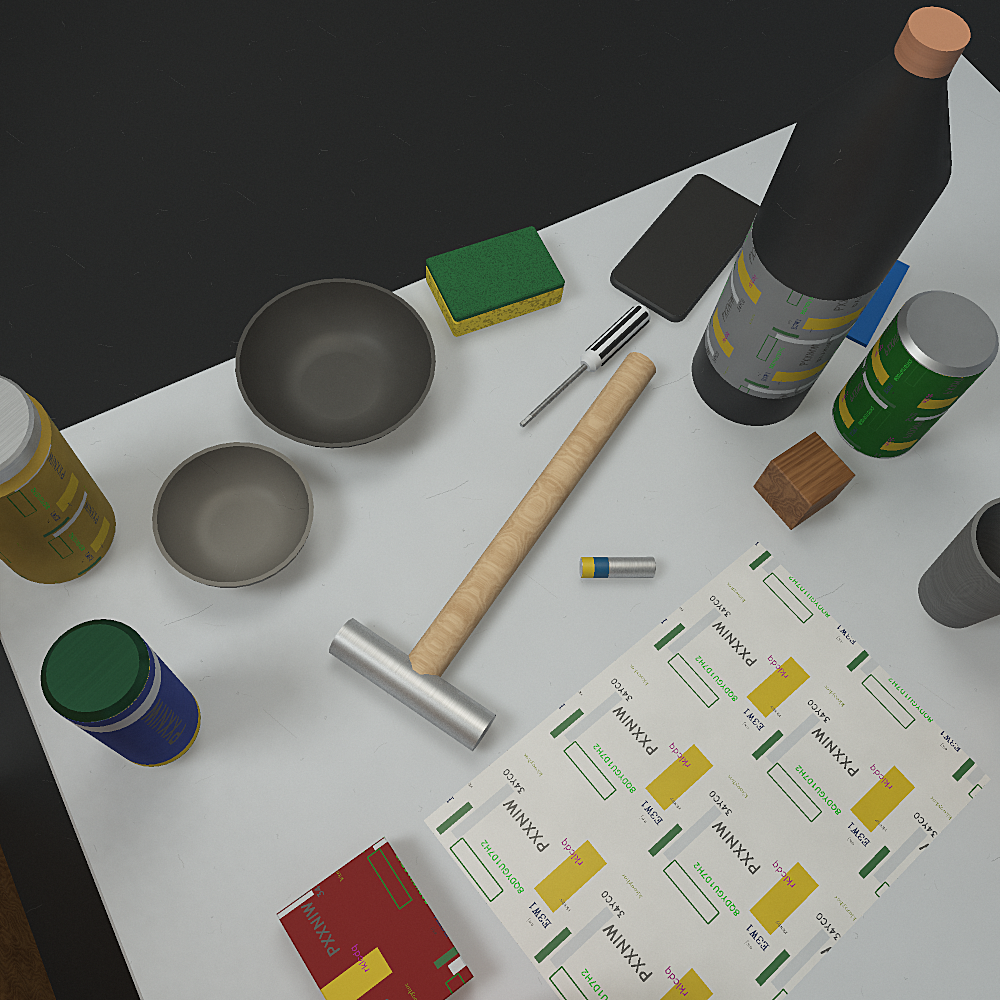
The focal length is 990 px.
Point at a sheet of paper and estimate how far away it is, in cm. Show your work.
Pixel: (709, 802)
Endpoints: (535, 966), (886, 672)
Size in pixels = sqrt((886 - 535)^2 + (966 - 672)^2) = 458 px
Physical size ≈ 29.6 cm
Distance from the camera = focal length * physical size / size in pixels = 990 * 29.6 / 458 = 64.0 cm
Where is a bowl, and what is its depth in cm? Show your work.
Pixel: (335, 363)
Endpoints: (235, 363), (435, 363)
Size in pixels = 435 - 235 = 200 px
Physical size ≈ 13.8 cm
Distance from the camera = focal length * physical size / size in pixels = 990 * 13.8 / 200 = 68.3 cm
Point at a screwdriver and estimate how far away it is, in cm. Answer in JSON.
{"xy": [601, 350], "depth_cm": 73.7}
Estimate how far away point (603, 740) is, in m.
0.632
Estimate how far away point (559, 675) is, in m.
0.648
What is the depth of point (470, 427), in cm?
72.1
